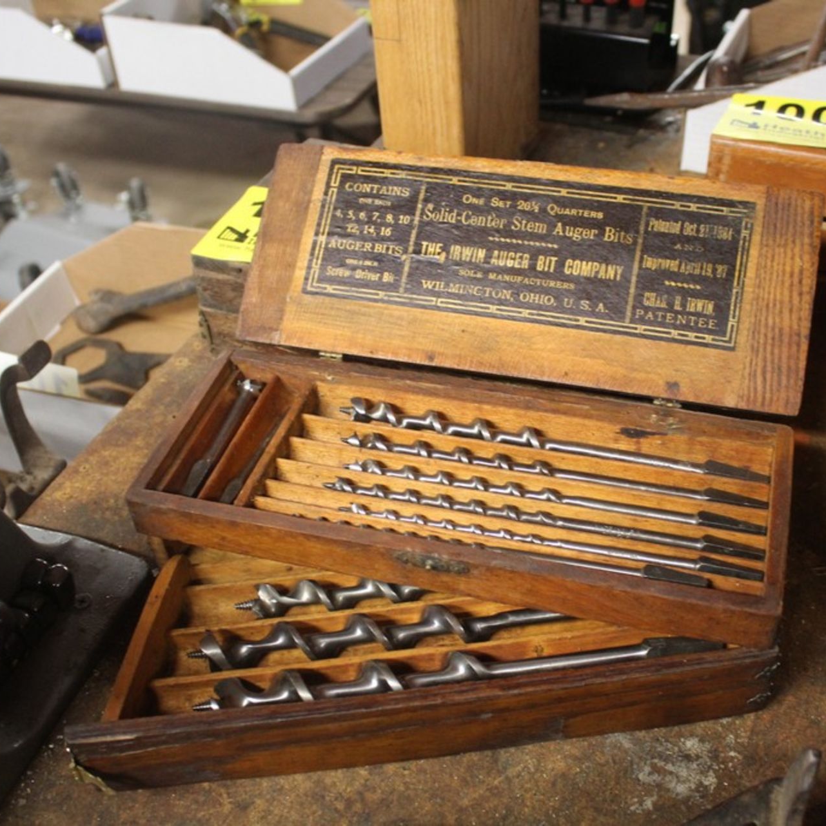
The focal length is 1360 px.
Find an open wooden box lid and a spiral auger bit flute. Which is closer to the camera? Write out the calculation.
Open wooden box lid: at (541, 274), depth ≈ 61.3 cm
Spiral auger bit flute: at (449, 674), depth ≈ 54.2 cm
Depths: 54.2 < 61.3
Closer: spiral auger bit flute
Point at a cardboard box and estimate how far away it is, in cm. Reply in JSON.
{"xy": [56, 327], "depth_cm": 90.3}
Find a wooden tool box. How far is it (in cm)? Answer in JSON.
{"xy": [481, 461], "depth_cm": 61.1}
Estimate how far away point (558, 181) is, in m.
0.62
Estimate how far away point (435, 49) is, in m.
0.67
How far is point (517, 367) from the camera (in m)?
0.61
